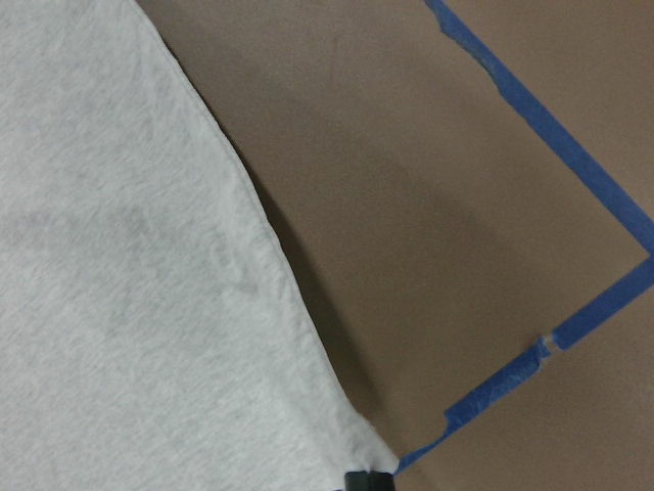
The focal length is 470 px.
Q1. From the camera, how far is the spot at pixel <199, 127>? Answer in cm. Digits only.
A1. 24.6

Q2. what is distance between the spot at pixel <199, 127> and the spot at pixel <447, 387>
Answer in cm. Digits only.
A2. 17.8

Q3. Distance of the spot at pixel <447, 387> from the lens? Answer in cm. Digits only.
A3. 21.9

Q4. How far does the spot at pixel <520, 352> lie from the point of view of this shot? Answer in cm. Digits only.
A4. 21.3

Q5. Is the spot at pixel <610, 198> out past 50 centimeters from the camera? Write 1 for yes and 0 for no.
A5. 0

Q6. What's the straight distance from the spot at pixel <296, 96> over to the spot at pixel <520, 352>? Answer in cm. Digits only.
A6. 16.2

Q7. Give me the range from the camera to the spot at pixel <580, 117>. Answer in cm. Digits only.
A7. 21.1

Q8. Let me know the depth of the spot at pixel <296, 96>. Answer in cm. Digits only.
A8. 23.8

